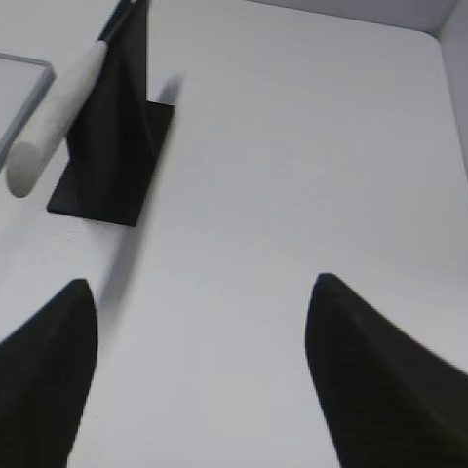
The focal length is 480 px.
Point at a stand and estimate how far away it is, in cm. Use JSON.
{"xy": [110, 136], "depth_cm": 37.5}
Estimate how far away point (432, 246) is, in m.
0.42
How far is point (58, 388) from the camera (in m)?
0.09
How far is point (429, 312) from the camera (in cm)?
38.3
